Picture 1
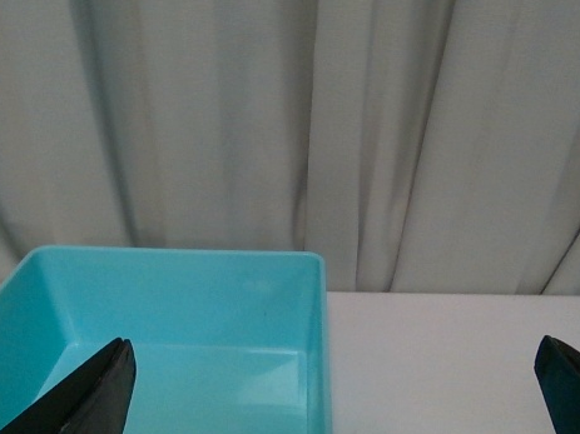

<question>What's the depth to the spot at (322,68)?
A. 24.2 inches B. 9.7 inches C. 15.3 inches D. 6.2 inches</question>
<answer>C</answer>
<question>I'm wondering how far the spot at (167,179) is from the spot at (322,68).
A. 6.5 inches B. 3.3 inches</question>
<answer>A</answer>
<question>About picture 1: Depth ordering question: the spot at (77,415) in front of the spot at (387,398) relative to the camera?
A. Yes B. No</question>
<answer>A</answer>
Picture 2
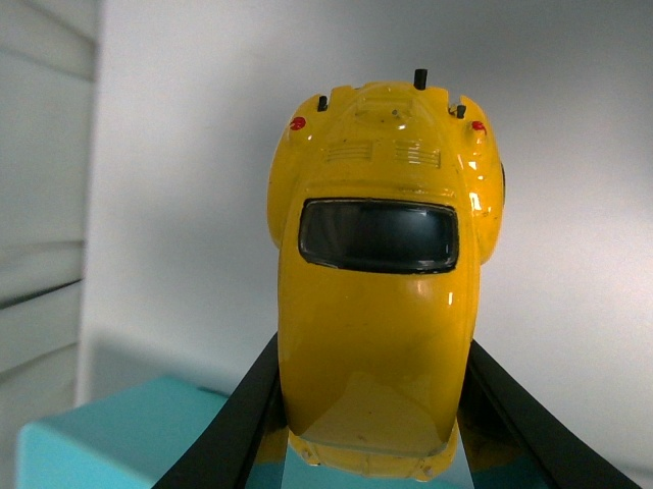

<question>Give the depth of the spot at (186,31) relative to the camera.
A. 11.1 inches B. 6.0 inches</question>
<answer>A</answer>
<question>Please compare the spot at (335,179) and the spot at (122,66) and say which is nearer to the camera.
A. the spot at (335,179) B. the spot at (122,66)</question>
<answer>A</answer>
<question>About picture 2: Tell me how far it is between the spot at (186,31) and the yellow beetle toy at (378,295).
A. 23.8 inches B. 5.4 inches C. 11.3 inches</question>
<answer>C</answer>
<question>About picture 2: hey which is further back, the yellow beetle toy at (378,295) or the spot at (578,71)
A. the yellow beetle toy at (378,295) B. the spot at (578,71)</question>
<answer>B</answer>
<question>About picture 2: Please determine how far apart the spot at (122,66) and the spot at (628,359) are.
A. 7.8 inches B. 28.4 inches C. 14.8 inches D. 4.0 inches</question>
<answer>C</answer>
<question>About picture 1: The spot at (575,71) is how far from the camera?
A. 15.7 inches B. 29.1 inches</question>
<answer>A</answer>
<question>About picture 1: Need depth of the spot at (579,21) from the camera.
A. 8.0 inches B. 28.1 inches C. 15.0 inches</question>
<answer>C</answer>
